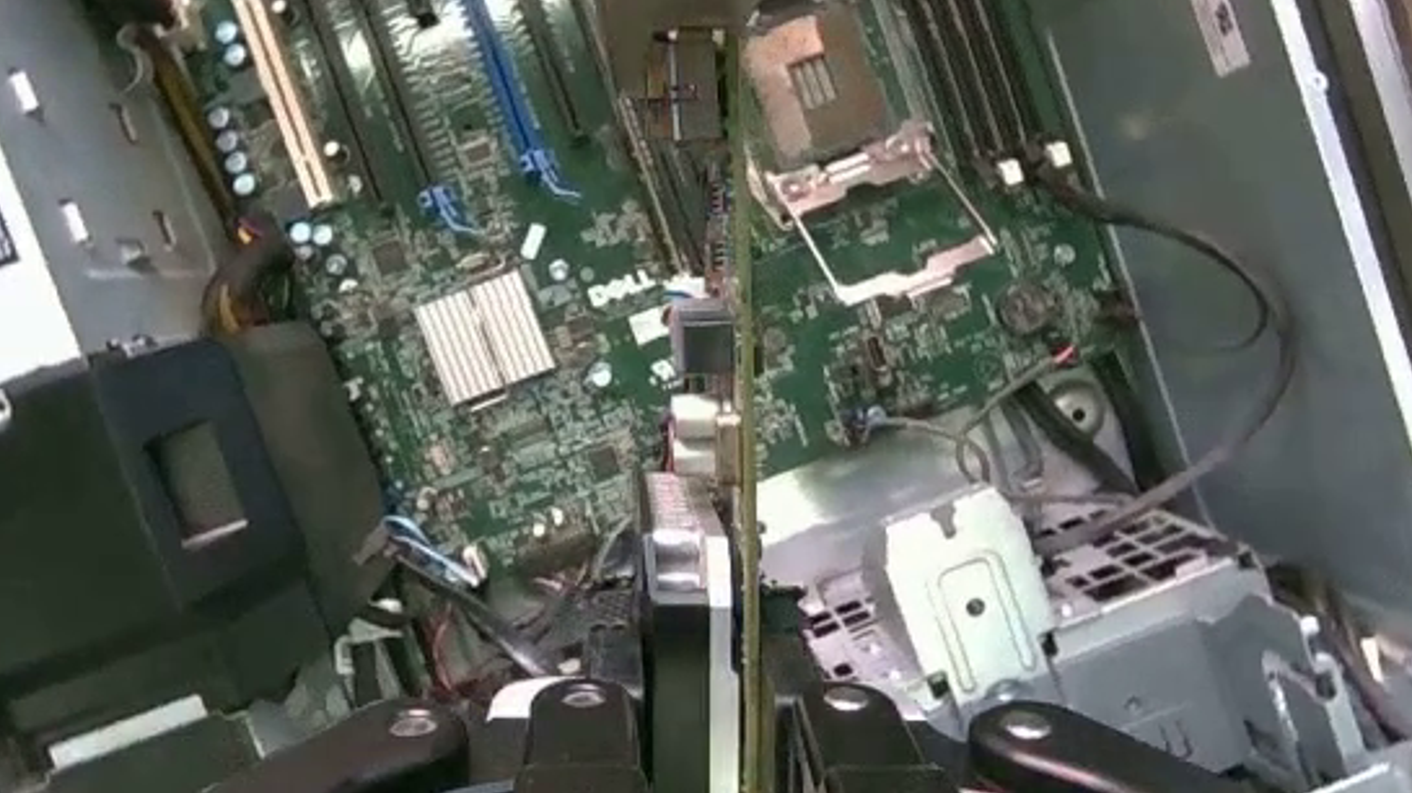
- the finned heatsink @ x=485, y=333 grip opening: 1.7 in
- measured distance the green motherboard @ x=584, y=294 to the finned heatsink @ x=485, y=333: 1.7 in
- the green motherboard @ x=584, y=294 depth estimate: 16.1 in
